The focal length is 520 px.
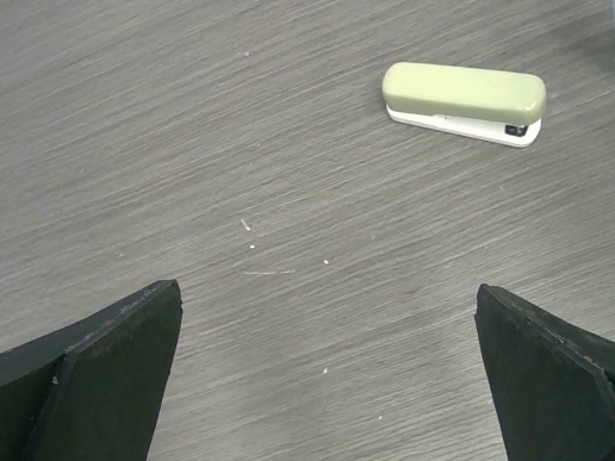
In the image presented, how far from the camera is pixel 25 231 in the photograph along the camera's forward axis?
0.426 metres

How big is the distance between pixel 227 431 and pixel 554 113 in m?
0.308

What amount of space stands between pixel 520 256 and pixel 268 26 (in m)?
0.268

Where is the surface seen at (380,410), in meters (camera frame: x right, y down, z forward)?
(0.047, 0.113, 0.321)

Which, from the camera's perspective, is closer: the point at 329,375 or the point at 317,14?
the point at 329,375

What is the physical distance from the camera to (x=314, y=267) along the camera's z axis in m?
0.357

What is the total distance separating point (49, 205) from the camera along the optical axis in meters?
0.427

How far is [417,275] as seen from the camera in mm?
338

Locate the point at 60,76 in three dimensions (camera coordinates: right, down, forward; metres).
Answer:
(-0.217, -0.135, 0.462)

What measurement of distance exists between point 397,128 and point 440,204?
66mm

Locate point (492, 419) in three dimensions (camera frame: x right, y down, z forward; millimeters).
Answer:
(112, 114, 303)

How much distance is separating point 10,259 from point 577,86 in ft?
1.471

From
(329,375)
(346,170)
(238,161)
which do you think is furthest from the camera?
(238,161)

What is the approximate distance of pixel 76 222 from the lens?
0.416 metres

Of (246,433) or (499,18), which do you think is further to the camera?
(499,18)

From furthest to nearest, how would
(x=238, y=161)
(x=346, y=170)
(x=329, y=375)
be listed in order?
(x=238, y=161) > (x=346, y=170) > (x=329, y=375)

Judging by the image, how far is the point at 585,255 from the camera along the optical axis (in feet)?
1.030

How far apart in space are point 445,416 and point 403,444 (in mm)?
31

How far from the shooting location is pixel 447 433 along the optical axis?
12.11 inches

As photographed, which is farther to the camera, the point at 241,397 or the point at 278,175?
the point at 278,175

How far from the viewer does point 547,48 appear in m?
0.358

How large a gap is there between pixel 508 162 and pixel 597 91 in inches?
3.13

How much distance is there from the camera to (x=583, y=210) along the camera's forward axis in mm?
322
